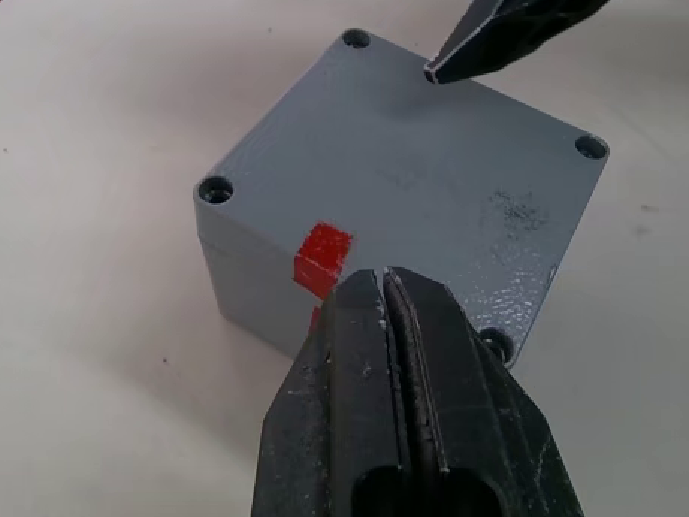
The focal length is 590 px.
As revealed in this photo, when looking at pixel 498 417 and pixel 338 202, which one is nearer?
pixel 498 417

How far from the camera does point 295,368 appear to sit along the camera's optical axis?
0.07m

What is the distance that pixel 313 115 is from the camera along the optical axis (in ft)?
0.47

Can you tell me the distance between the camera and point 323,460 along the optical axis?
6.1 cm

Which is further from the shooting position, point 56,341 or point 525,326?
point 56,341

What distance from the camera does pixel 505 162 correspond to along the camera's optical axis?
5.55 inches

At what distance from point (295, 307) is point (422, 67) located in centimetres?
7.1

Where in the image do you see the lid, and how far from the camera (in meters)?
(422, 175), 0.136 meters

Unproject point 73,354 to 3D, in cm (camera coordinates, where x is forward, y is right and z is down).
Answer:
(15.9, -7.3, 2.6)

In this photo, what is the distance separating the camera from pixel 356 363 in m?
0.07

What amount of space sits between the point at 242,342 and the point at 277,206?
0.174ft

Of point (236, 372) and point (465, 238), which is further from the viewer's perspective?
point (236, 372)

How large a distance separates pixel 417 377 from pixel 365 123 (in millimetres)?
89

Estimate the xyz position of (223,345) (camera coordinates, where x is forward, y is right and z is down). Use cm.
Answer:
(16.4, -3.4, 2.4)

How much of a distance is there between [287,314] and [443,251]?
4.3 centimetres

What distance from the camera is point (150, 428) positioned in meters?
0.15

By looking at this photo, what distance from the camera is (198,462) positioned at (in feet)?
0.48

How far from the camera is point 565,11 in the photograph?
5.36 inches
